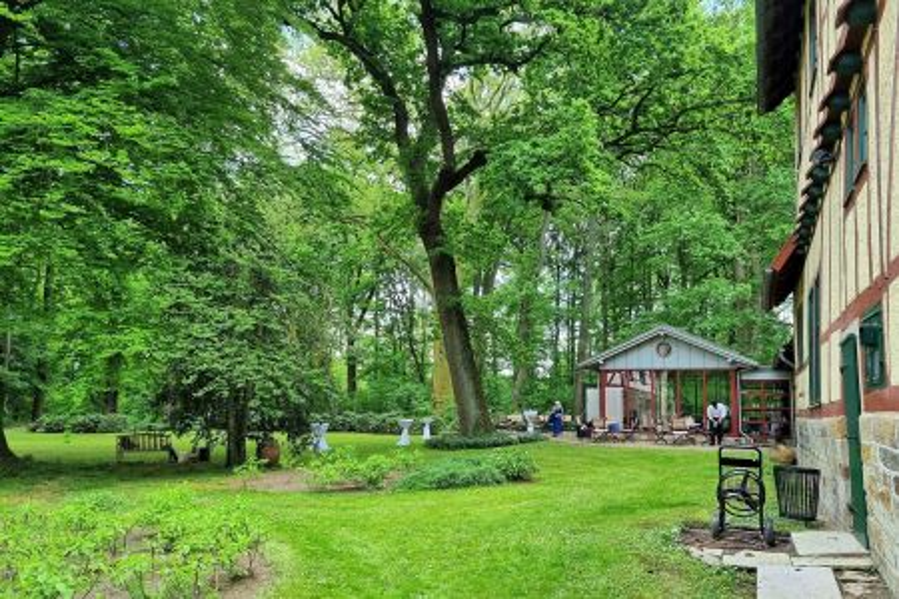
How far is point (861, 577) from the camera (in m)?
6.684
